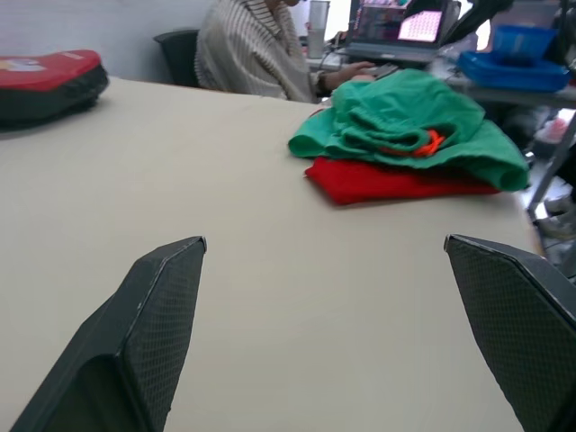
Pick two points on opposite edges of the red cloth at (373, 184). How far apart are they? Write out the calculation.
Real size ≈ 18.6 cm
Edges: (312, 179), (484, 194)
Apparent size = √((484 - 312)² + (194 - 179)²) = 173 px
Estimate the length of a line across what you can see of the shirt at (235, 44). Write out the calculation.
Real size ≈ 31.2 cm
Edges: (198, 39), (303, 53)
Apparent size = √((303 - 198)² + (53 - 39)²) = 106 px
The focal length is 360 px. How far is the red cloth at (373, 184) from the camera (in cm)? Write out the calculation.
Depth = focal length × real size / apparent size = 360 × 18.6 / 173 = 38.7 cm
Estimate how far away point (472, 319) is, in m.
0.09
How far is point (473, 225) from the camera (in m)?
0.33
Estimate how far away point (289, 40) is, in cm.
102.9
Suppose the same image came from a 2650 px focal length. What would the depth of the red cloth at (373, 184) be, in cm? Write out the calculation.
Depth = focal length × real size / apparent size = 2650 × 18.6 / 173 = 284.9 cm
